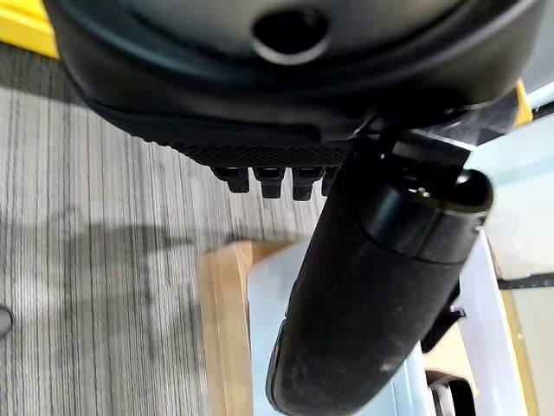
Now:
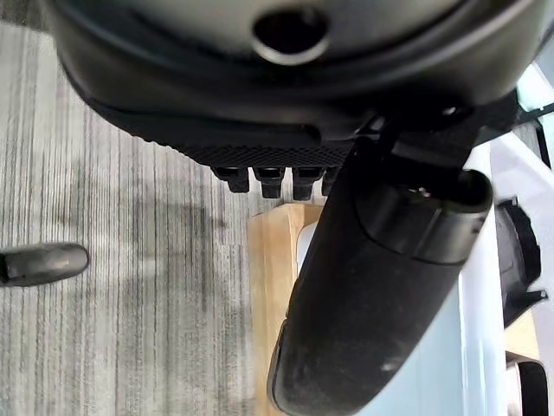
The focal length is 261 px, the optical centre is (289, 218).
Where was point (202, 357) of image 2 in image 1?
[152, 411]
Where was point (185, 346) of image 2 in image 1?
[132, 401]
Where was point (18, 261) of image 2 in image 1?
out of view
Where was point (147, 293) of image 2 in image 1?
[84, 349]
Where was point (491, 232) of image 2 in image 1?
hidden
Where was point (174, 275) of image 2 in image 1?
[115, 325]
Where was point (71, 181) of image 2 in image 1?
out of view
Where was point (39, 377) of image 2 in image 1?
out of view
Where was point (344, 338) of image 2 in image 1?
on the gripper
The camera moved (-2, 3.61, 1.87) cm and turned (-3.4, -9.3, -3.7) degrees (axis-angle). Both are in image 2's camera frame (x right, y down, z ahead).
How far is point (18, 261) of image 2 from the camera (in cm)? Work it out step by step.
Same point in image 1: out of view, so can't triangulate
Estimated depth ≈ 40.8 cm
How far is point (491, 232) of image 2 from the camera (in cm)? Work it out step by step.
Same point in image 1: hidden, so can't triangulate
Estimated depth ≈ 21.0 cm
